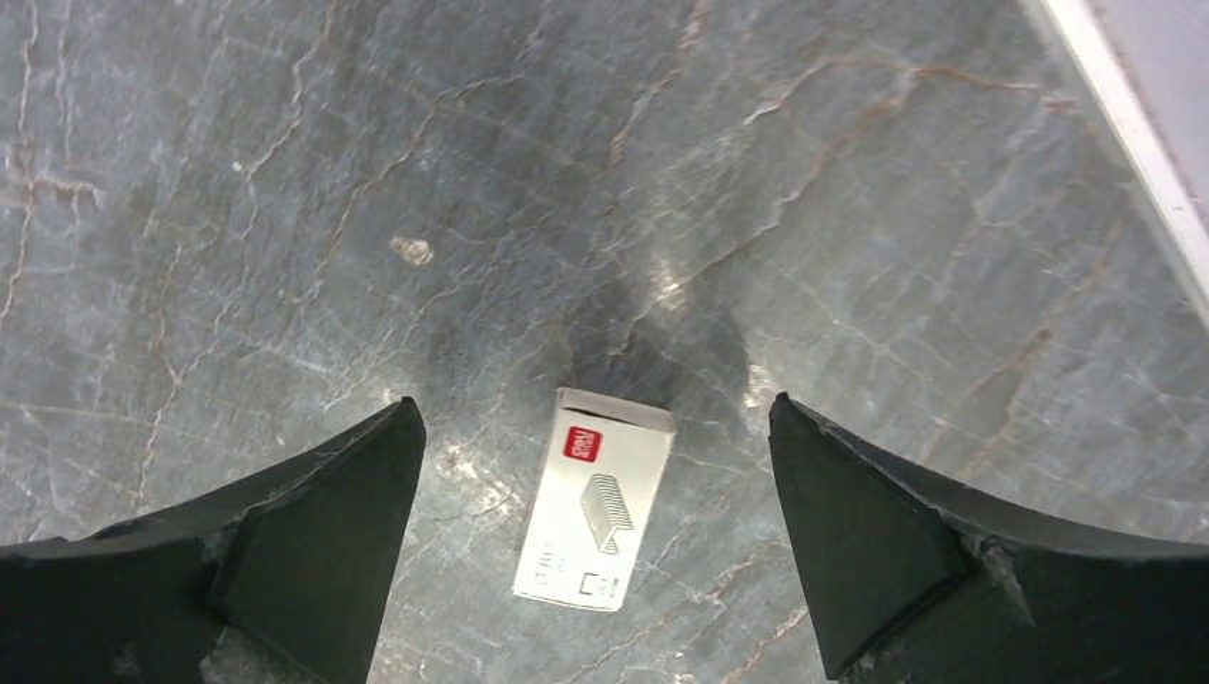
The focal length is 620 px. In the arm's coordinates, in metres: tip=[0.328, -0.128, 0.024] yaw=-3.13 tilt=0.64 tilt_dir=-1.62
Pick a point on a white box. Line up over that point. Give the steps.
White box: pixel (610, 441)
Where the gripper would land: (594, 409)
Error right in the image ≈ 0.005 m
Error up in the image ≈ -0.008 m
Image right, in the arm's axes = (cos(yaw), sin(yaw)) = (cos(-3.13), sin(-3.13)) = (-1.000, -0.012)
Image up, in the arm's axes = (-sin(yaw), cos(yaw)) = (0.012, -1.000)
Move = error right × image right + error up × image up = 0.005 × (-1.000, -0.012) + (-0.008) × (0.012, -1.000) = (-0.005, 0.008) m
New position = tip + move = (0.328, -0.128) + (-0.005, 0.008) = (0.323, -0.120) m
Distance to move = √((-0.005)² + 0.008²) = 0.009 m
Lined up already (within 0.02 m)? 0.009 < 0.02, so yes
